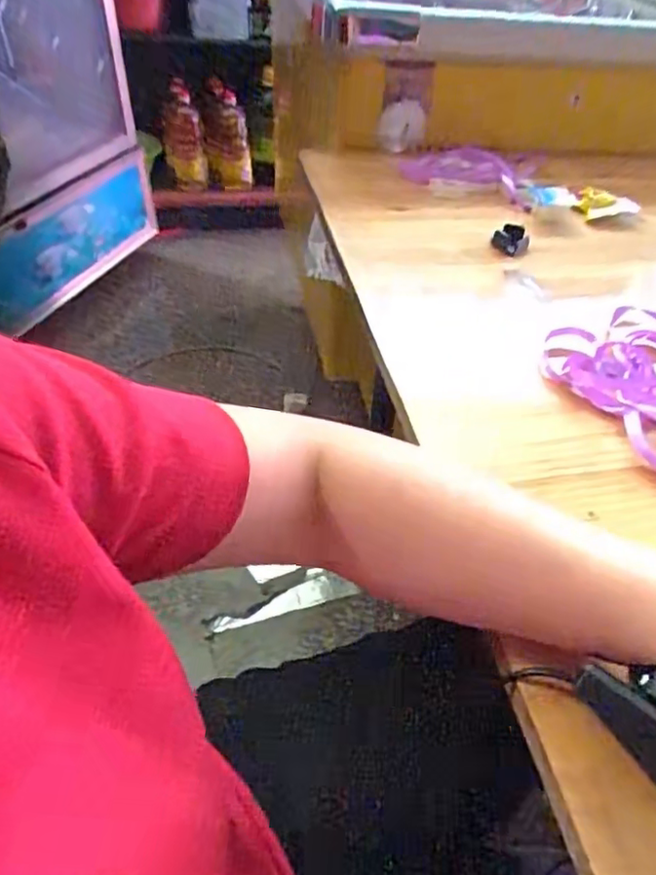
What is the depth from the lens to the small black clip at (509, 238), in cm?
63.4
